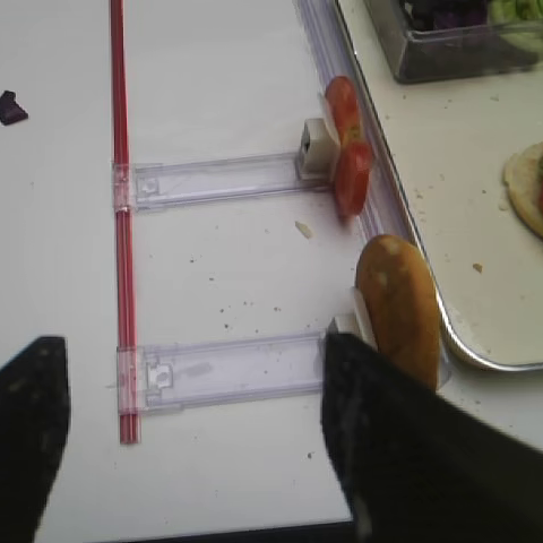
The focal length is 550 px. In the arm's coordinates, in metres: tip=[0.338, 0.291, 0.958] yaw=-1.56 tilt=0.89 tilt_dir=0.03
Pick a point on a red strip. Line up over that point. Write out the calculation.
Red strip: at (125, 229)
Spot straight below the gripper: (198, 485)
Gap right in the picture ≈ -0.049 m
Gap up in the picture ≈ 0.163 m
Picture right, in the arm's axes = (cos(yaw), sin(yaw)) = (cos(-1.56), sin(-1.56)) = (0.011, -1.000)
Picture up, in the arm's axes = (-sin(yaw), cos(yaw)) = (1.000, 0.011)
Move = gap right * picture right + gap up * picture up = -0.049 * (0.011, -1.000) + 0.163 * (1.000, 0.011) = (0.162, 0.051) m
Target = tip + move = (0.338, 0.291) + (0.162, 0.051) = (0.500, 0.342) m
Distance to move = sqrt(0.162^2 + 0.051^2) = 0.170 m
Lined up to begin with (within 0.02 m)? 0.170 >= 0.02, so no
